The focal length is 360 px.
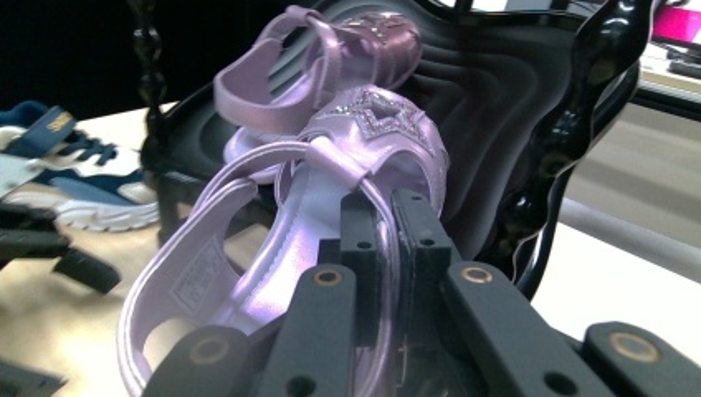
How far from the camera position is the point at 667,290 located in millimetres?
368

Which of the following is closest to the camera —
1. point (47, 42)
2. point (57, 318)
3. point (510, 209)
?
point (510, 209)

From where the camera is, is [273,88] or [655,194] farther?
[655,194]

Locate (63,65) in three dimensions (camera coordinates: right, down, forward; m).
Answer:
(-0.905, -0.419, 1.127)

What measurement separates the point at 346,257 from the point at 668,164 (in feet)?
5.117

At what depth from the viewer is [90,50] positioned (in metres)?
1.155

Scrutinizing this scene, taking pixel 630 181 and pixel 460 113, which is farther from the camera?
pixel 630 181

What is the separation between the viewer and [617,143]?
4.127ft

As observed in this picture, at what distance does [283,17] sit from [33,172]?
0.167 m

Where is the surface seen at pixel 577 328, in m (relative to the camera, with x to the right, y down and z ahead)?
(0.199, 0.114, 0.311)

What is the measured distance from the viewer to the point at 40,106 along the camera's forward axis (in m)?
0.314

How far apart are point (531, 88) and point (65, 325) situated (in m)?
0.368

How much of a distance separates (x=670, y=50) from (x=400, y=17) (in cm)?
154.2

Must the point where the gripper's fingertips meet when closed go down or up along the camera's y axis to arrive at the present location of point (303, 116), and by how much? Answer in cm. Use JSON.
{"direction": "up", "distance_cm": 5.1}

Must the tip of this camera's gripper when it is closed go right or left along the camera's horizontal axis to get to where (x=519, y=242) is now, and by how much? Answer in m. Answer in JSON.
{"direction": "right", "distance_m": 0.052}

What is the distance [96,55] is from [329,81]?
1.335m

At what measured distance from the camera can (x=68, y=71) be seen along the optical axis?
114.3 centimetres

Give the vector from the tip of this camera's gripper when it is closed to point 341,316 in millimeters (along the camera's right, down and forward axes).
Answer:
(-10, 13, -53)

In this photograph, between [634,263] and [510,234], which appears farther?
[634,263]

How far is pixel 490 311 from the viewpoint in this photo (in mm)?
60

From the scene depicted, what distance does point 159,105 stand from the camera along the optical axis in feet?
0.834

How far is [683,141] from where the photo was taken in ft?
3.791

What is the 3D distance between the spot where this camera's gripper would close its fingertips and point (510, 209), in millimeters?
49

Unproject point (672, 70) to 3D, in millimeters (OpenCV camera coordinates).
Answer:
(1005, -398, 1114)

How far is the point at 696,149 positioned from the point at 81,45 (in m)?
1.995

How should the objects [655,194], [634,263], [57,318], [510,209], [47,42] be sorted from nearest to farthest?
[510,209]
[57,318]
[634,263]
[47,42]
[655,194]

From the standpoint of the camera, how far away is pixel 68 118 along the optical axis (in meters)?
0.312
